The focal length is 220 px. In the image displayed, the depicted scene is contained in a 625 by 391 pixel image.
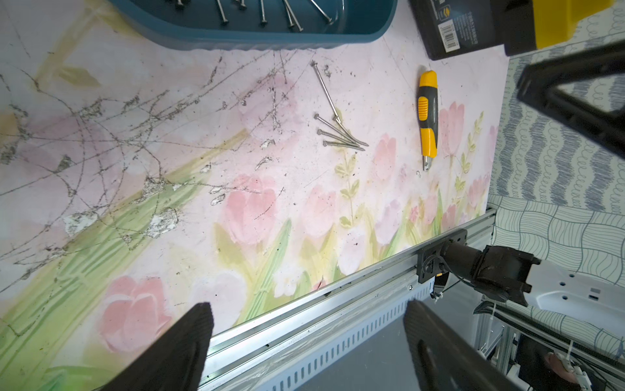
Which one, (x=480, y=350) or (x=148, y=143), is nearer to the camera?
(x=148, y=143)

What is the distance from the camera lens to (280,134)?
0.240 m

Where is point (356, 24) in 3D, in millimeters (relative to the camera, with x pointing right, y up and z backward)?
(54, 171, -241)

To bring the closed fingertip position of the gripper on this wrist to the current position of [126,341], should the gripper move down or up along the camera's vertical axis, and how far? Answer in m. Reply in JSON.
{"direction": "down", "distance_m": 0.074}

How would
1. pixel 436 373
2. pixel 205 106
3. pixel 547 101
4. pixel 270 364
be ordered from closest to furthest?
pixel 436 373
pixel 547 101
pixel 205 106
pixel 270 364

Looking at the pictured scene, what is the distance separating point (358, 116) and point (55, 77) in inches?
11.13

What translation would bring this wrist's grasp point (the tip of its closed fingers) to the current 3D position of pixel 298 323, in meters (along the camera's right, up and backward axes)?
(-0.014, -0.118, -0.203)

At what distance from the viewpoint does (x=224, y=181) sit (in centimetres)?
21.6

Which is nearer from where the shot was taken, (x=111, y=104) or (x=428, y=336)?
(x=428, y=336)

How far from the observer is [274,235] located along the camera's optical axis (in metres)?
0.257

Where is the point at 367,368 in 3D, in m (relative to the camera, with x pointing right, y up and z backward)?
(0.108, -0.307, -0.404)

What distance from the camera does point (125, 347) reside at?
0.192m

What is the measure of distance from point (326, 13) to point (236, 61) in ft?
0.389

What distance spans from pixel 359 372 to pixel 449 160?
42.2cm

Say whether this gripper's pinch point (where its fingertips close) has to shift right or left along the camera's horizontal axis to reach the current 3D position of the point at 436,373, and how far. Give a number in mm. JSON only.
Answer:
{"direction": "right", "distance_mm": 46}

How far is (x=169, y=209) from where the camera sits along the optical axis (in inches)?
7.64

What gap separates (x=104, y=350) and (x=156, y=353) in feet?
0.619

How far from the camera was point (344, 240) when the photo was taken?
324 mm

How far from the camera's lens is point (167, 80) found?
0.586ft

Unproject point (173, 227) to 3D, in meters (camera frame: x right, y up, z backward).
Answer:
(-0.121, -0.031, -0.198)

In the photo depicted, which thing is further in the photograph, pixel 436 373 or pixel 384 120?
pixel 384 120

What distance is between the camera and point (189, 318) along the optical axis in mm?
82

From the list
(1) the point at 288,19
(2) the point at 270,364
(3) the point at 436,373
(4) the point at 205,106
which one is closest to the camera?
(3) the point at 436,373

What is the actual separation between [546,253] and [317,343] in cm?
67.5

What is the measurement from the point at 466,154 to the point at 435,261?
23.8 centimetres

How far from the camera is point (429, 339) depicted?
0.079 metres

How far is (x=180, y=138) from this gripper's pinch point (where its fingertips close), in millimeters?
173
